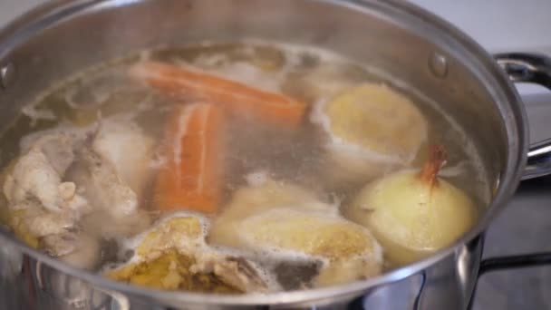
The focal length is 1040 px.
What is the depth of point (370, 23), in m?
0.600
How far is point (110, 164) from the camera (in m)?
0.533
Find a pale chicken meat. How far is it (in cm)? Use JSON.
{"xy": [78, 190], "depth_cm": 52.2}
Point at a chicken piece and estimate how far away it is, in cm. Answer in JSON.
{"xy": [297, 232], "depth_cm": 49.0}
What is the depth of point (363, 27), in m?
0.608
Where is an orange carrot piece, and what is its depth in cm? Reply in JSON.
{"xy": [221, 92], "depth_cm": 59.4}
